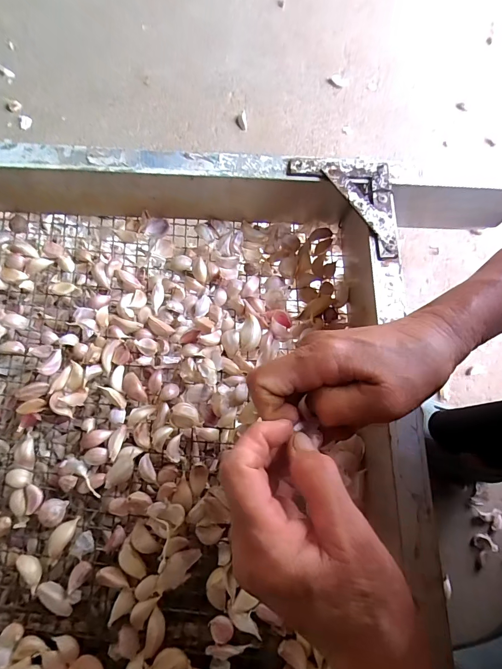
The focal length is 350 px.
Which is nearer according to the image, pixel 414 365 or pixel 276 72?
pixel 414 365

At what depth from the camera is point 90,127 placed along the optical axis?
54.6 cm

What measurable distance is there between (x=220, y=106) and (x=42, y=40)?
0.31m

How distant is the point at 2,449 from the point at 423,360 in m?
0.38

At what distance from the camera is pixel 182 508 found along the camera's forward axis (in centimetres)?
29.4

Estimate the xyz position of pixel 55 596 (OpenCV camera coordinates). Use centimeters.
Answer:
(-15.8, 21.3, 28.5)

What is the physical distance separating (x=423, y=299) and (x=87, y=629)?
1.782 feet

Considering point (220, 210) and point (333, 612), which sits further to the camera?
point (220, 210)

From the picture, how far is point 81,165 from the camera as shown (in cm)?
30.6

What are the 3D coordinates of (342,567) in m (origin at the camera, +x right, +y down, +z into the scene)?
(0.040, 0.102, 0.154)

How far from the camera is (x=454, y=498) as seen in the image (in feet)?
1.49

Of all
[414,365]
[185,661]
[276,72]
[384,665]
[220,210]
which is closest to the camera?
[384,665]

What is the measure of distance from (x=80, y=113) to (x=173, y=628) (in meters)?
0.67

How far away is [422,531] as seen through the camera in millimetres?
273

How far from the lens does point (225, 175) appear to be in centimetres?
30.9

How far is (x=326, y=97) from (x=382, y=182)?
438mm

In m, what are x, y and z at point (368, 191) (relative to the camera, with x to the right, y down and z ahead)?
(0.103, -0.126, 0.309)

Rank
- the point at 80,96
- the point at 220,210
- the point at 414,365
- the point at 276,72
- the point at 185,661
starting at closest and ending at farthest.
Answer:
1. the point at 414,365
2. the point at 185,661
3. the point at 220,210
4. the point at 80,96
5. the point at 276,72

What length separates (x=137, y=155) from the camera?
309mm

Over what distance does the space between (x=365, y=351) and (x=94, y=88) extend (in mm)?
632

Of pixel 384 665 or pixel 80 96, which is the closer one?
pixel 384 665

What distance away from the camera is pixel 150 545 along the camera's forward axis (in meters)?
0.29

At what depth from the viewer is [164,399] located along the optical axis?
32.6cm
